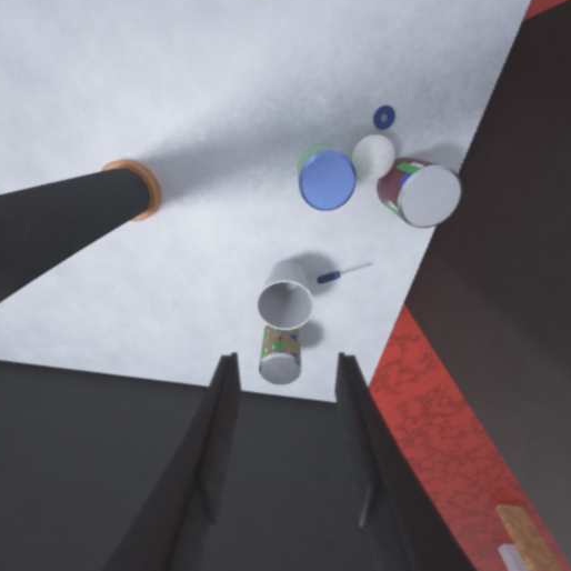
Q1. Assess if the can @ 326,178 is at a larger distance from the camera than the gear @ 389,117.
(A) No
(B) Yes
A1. (A)

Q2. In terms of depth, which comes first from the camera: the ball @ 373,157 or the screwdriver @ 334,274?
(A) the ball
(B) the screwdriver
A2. (A)

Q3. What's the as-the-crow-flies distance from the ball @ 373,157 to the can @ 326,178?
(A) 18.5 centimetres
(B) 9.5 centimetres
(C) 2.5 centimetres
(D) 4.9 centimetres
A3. (B)

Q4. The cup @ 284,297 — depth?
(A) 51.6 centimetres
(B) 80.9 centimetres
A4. (A)

